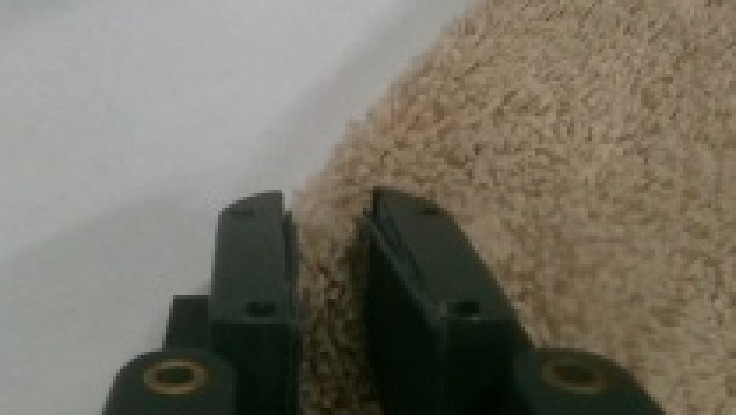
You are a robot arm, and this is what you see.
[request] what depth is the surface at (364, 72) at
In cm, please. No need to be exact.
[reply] 14cm
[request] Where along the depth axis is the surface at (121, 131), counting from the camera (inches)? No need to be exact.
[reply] 5in
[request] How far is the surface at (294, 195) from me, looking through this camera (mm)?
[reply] 116mm
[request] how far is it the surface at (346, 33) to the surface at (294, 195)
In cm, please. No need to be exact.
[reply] 4cm
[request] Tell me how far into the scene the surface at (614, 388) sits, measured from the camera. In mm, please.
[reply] 69mm
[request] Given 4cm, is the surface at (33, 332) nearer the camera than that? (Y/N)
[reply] N
